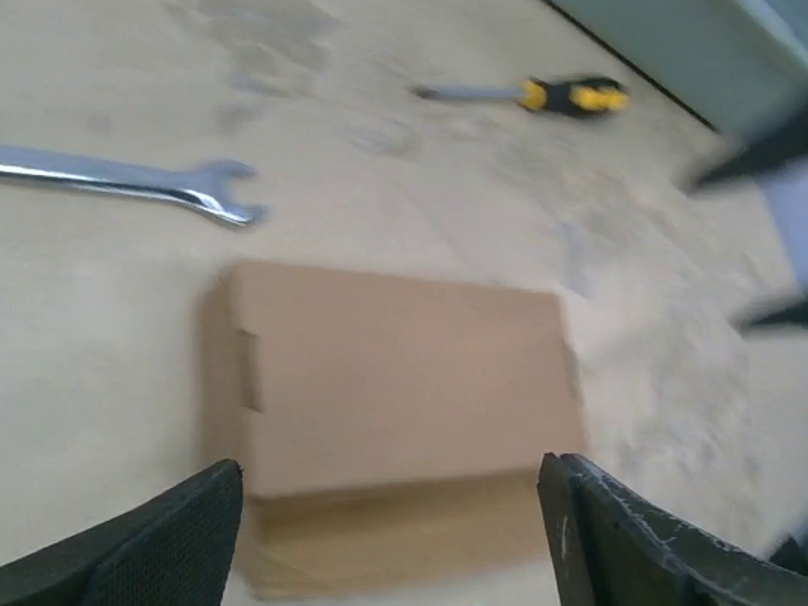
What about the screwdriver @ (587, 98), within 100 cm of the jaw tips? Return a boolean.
true
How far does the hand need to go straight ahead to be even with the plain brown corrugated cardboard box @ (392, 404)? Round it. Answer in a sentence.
Looking down the gripper's axis, the fingertips are behind the plain brown corrugated cardboard box @ (392, 404) by 8 cm.
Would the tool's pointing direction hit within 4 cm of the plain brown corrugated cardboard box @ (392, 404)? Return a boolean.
false
